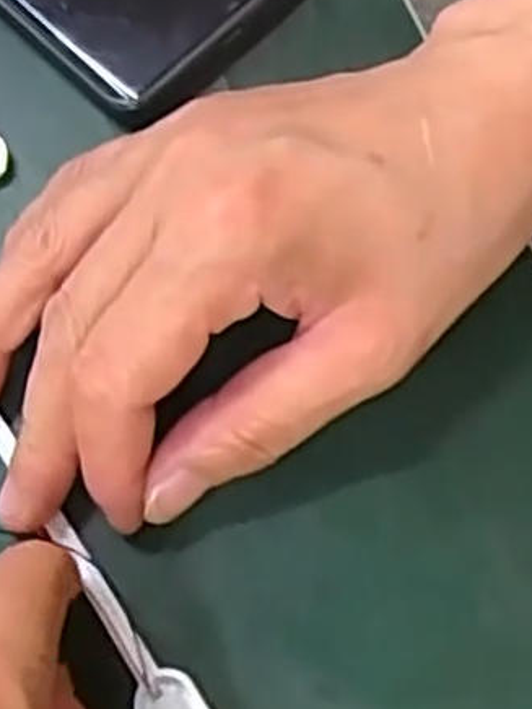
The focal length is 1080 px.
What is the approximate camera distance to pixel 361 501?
0.864ft

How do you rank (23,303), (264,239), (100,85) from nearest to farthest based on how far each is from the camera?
(264,239)
(23,303)
(100,85)

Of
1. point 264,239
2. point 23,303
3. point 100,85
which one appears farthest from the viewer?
point 100,85

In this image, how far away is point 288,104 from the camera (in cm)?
23.6

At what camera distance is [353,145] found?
22.6 cm

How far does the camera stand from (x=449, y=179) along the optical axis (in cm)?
22.8

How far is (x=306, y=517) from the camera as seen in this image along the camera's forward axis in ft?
0.860

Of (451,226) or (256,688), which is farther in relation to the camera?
(256,688)

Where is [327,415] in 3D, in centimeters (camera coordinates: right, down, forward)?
(1.4, 1.3, 24.3)

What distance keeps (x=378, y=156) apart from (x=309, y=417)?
59 mm

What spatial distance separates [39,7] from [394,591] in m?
0.182

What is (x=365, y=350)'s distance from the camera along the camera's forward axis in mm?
236

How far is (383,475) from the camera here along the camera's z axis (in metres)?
0.264

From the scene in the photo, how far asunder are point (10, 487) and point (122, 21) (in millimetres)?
129

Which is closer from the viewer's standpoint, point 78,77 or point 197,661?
point 197,661

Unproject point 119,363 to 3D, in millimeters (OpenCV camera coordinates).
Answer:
(-30, 2, 222)

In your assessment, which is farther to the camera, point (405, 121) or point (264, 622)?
point (264, 622)

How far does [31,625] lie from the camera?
0.198 metres

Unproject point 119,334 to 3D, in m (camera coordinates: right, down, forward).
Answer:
(-0.030, -0.004, 0.222)

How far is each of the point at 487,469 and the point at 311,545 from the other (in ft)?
0.152

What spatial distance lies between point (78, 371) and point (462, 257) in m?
0.085

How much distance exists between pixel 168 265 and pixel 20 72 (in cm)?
10.8

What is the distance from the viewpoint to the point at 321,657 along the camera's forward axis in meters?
0.255
